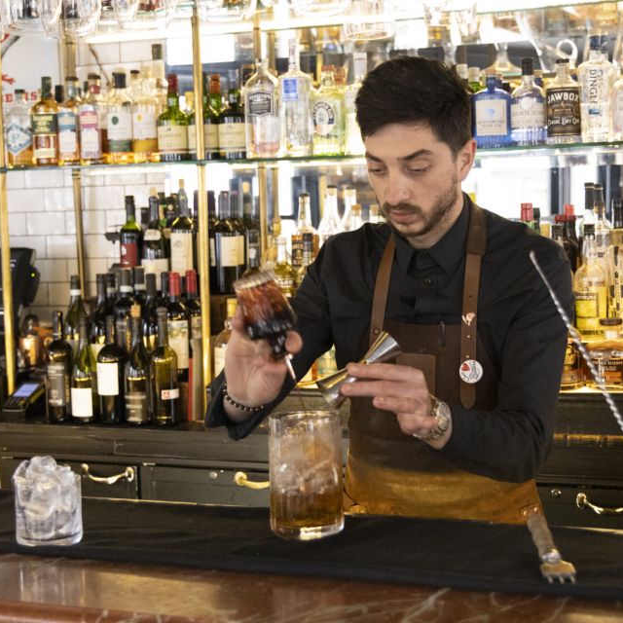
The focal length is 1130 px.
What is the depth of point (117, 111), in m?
3.916
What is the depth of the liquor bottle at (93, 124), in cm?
392.8
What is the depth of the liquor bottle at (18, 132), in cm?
409.0
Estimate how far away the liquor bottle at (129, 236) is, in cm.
396.5
